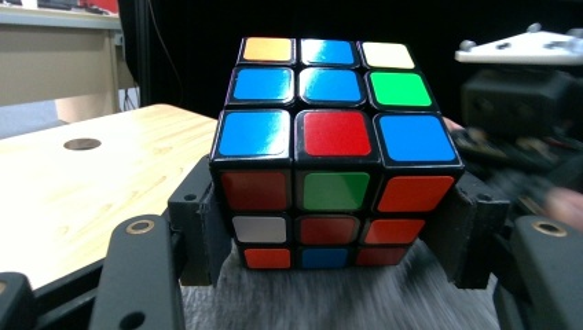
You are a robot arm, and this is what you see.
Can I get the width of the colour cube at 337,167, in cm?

about 6.3 centimeters

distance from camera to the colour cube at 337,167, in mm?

about 74 millimeters

